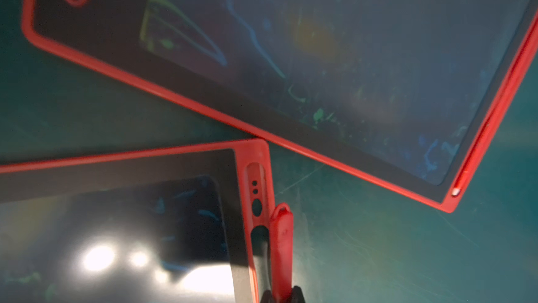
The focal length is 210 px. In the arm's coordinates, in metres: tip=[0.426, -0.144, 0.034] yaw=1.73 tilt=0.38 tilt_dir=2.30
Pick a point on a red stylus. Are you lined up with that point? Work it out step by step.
Red stylus: pixel (282, 246)
Going straight down, the gripper lands at: (270, 269)
Gap right in the picture ≈ -0.002 m
Gap up in the picture ≈ 0.029 m
Picture right, in the arm's axes = (cos(yaw), sin(yaw)) = (cos(1.73), sin(1.73)) = (-0.159, 0.987)
Picture up, in the arm's axes = (-sin(yaw), cos(yaw)) = (-0.987, -0.159)
Move = gap right · picture right + gap up · picture up = -0.002 · (-0.159, 0.987) + 0.029 · (-0.987, -0.159) = (-0.028, -0.007) m
Target = tip + move = (0.426, -0.144) + (-0.028, -0.007) = (0.398, -0.151) m
Distance to move = √((-0.028)² + (-0.007)²) = 0.029 m
Lined up (within 0.02 m)? 0.029 ≥ 0.02, so no
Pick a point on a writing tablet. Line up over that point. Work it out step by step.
Writing tablet: pixel (116, 230)
Going straight down, the gripper lands at: (270, 269)
Gap right in the picture ≈ -0.063 m
Gap up in the picture ≈ 0.033 m
Picture right, in the arm's axes = (cos(yaw), sin(yaw)) = (cos(1.73), sin(1.73)) = (-0.159, 0.987)
Picture up, in the arm's axes = (-sin(yaw), cos(yaw)) = (-0.987, -0.159)
Move = gap right · picture right + gap up · picture up = -0.063 · (-0.159, 0.987) + 0.033 · (-0.987, -0.159) = (-0.023, -0.067) m
Target = tip + move = (0.426, -0.144) + (-0.023, -0.067) = (0.403, -0.211) m
Distance to move = √((-0.023)² + (-0.067)²) = 0.071 m
Lined up before the move (within 0.02 m)? 0.071 ≥ 0.02, so no
